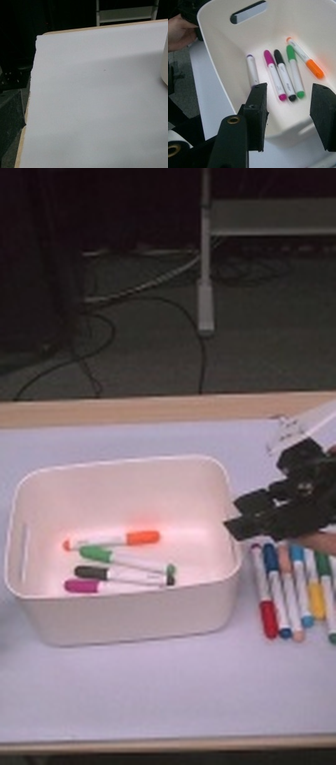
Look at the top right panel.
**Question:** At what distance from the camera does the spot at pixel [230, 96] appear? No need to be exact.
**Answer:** around 7 in

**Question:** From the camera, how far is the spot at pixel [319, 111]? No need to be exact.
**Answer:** around 3 in

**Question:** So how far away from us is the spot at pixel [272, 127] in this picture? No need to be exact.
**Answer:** around 11 in

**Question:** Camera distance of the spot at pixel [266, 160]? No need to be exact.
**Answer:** around 10 in

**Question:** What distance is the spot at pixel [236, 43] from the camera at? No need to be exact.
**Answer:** around 14 in

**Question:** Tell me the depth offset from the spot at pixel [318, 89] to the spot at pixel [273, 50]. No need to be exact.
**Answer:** around 11 in

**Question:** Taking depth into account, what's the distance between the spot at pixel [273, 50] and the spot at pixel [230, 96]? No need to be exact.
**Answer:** around 9 in

